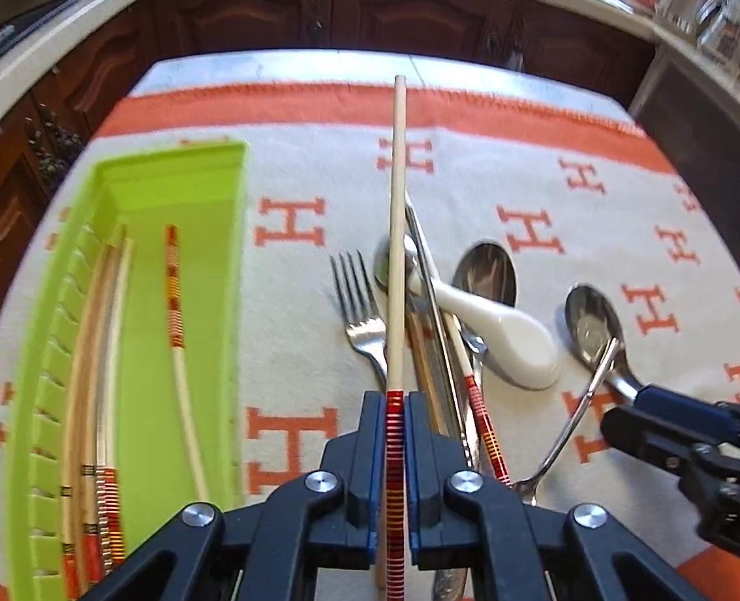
[INFO] camera proximity the tabletop at (538, 158) vs the white spoon at (505, 334): white spoon
[INFO] the green tray at (146, 288) range from camera (inches): 8.7
[INFO] point-to-point distance the green tray at (146, 288)–the white spoon at (505, 334) (inches): 8.4
[INFO] distance the tabletop at (538, 158) to point (710, 380) (inches): 10.0
[INFO] depth reading for point (337, 363) (inches): 8.3
